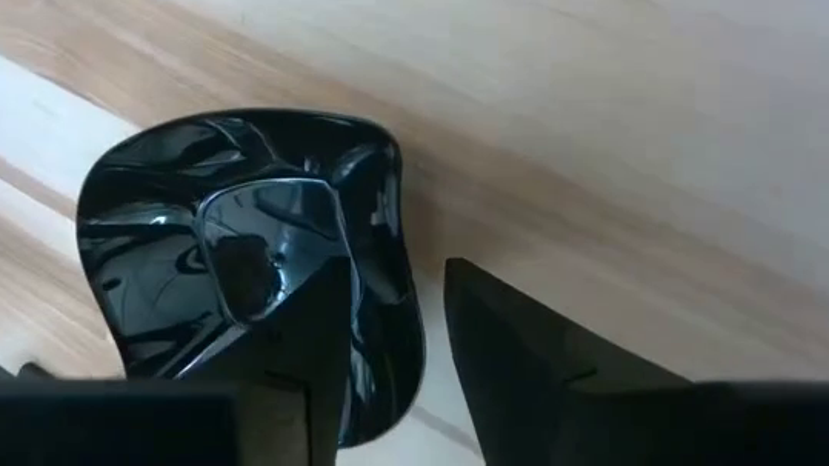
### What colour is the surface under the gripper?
Light brown wood tones

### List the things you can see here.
A shiny black plate, dark gripper fingers, a wooden surface

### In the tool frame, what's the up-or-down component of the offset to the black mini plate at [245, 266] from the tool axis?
0.1 cm up relative to the gripper axis.

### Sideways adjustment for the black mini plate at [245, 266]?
Best guess: 3.4 cm left.

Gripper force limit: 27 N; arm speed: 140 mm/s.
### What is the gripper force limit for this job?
27 N

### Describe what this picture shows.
A glossy black dish with a wavy edge sits on a pale wooden surface, with two dark gripper fingers reaching in from the bottom.

